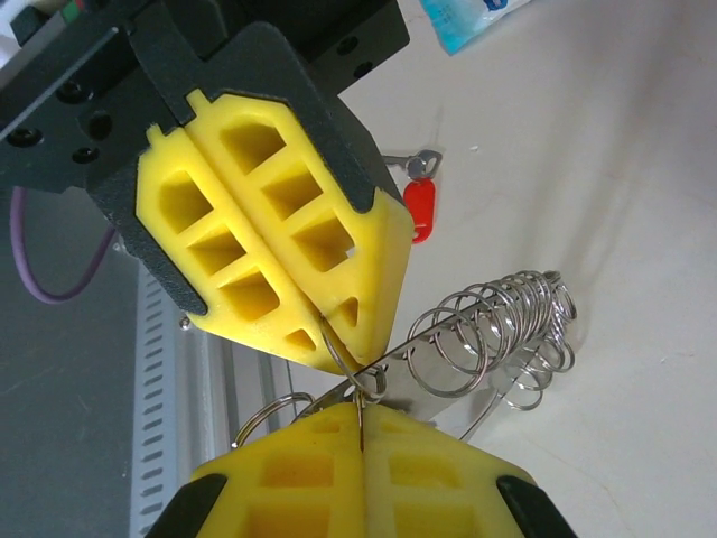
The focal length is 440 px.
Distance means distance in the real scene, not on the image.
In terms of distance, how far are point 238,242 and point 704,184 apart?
24.8cm

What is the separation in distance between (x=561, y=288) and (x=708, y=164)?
10.3 centimetres

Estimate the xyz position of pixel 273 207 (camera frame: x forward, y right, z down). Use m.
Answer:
(0.087, -0.016, -0.012)

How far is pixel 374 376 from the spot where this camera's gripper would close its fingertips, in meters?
0.01

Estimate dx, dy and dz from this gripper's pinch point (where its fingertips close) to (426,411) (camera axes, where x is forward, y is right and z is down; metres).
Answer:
(0.022, 0.017, 0.004)

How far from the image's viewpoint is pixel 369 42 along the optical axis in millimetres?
121

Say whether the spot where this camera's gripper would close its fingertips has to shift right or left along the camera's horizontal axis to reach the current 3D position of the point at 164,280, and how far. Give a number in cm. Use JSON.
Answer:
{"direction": "left", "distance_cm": 4.2}

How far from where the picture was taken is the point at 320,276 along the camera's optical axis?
9.0 centimetres

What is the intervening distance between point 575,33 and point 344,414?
329 mm

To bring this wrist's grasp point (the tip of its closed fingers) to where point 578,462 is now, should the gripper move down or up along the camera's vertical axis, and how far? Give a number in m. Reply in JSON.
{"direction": "down", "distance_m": 0.055}

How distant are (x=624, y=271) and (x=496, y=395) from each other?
0.09 metres

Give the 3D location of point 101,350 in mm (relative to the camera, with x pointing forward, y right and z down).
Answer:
(363, -212, 68)

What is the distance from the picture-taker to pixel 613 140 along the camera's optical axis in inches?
10.16

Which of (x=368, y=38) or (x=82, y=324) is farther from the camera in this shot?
(x=82, y=324)

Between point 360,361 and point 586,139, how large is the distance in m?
0.24

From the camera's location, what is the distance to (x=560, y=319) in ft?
0.71

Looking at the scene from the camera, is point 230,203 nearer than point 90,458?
Yes

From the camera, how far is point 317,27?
0.11m

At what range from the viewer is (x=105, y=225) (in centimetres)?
43.8

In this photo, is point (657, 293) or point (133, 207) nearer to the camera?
point (133, 207)

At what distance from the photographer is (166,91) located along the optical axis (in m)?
0.08

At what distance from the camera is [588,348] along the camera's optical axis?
21.7cm

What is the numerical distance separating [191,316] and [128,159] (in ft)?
0.11

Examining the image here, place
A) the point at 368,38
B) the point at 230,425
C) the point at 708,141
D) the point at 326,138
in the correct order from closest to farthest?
the point at 326,138, the point at 368,38, the point at 708,141, the point at 230,425

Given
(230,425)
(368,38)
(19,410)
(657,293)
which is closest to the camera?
(368,38)

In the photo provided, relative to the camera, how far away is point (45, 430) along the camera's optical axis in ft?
1.15

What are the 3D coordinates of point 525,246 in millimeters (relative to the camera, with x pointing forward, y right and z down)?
(253, 98, -13)
